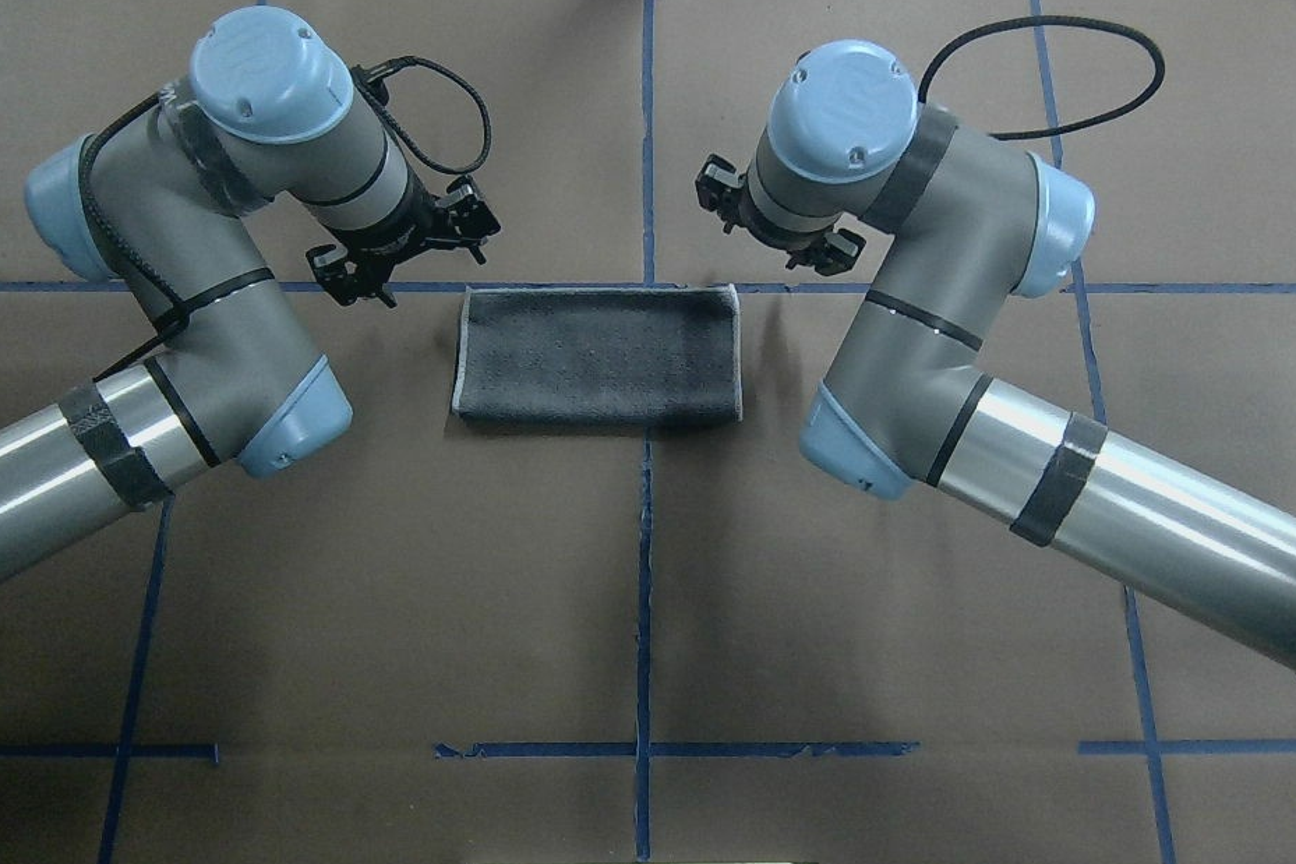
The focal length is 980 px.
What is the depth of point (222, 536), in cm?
81.5
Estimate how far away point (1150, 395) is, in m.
0.86
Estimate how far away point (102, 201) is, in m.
0.55
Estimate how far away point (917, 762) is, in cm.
75.8
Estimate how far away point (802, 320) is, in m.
0.89
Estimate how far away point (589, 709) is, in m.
0.77
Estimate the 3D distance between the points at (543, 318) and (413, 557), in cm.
23.7
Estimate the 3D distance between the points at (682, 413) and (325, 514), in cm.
31.3
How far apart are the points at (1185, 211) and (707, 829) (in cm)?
71.1
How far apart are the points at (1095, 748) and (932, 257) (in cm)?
44.5
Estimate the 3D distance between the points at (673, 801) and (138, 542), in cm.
48.7
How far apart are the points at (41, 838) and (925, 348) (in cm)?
73.3
